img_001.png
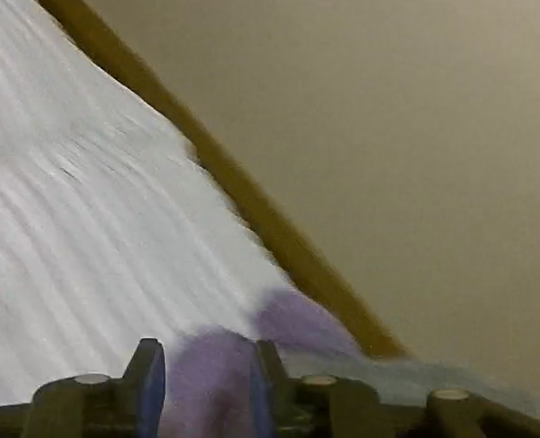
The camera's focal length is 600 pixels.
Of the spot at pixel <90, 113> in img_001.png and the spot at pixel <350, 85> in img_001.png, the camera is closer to the spot at pixel <90, 113> in img_001.png.
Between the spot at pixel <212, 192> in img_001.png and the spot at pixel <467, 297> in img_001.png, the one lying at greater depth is the spot at pixel <467, 297> in img_001.png.
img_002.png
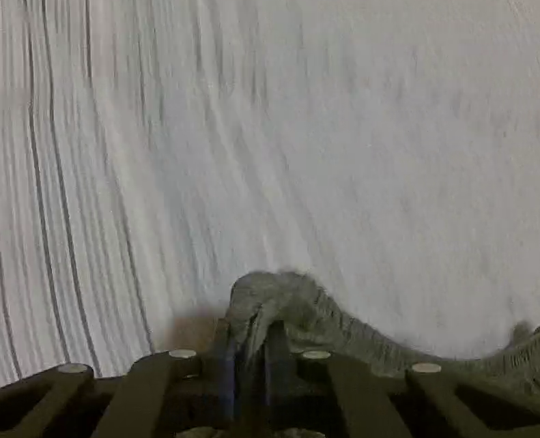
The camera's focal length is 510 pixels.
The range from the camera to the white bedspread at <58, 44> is 7.6 inches.
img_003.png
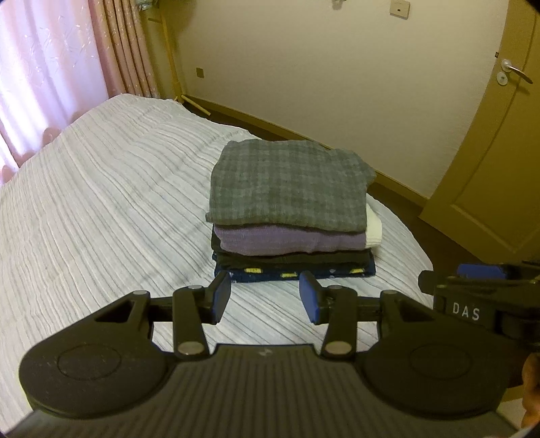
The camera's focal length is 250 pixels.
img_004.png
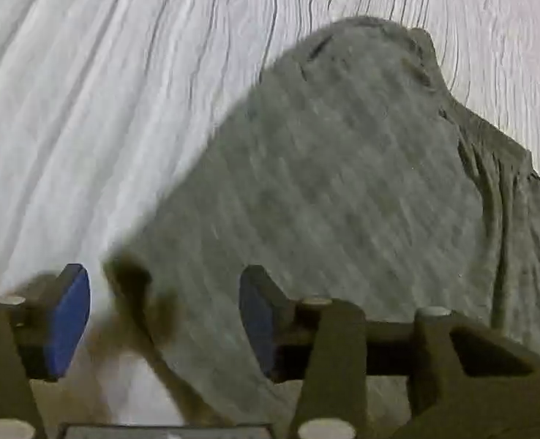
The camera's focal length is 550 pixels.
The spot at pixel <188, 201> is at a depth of 7.2 inches.
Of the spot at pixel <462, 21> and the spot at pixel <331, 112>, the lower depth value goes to the spot at pixel <331, 112>.
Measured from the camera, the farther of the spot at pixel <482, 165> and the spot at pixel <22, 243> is the spot at pixel <482, 165>.
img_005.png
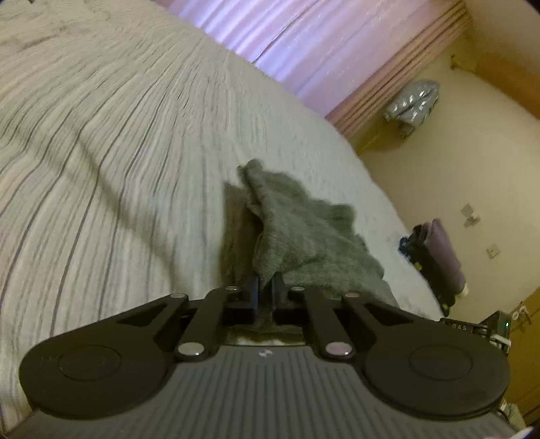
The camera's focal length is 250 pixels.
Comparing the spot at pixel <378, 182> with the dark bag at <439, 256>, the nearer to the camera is the dark bag at <439, 256>.
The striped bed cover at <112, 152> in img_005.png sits 6.7 inches from the camera.
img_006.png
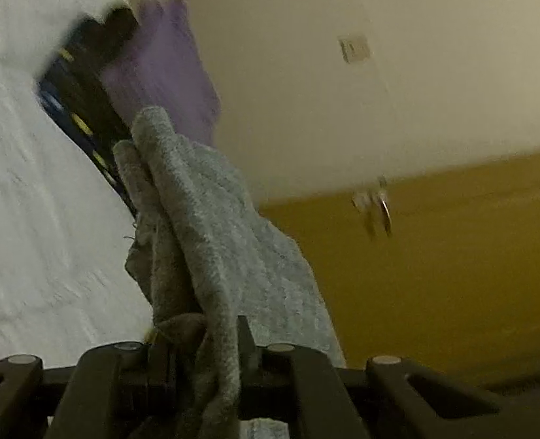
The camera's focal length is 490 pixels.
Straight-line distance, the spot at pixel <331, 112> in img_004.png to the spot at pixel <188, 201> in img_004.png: 4.0 inches.
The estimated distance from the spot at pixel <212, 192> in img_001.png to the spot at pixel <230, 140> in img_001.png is 34.7 inches.
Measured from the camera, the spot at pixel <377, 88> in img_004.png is 11.4 inches away.
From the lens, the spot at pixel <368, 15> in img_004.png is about 12.9 inches away.
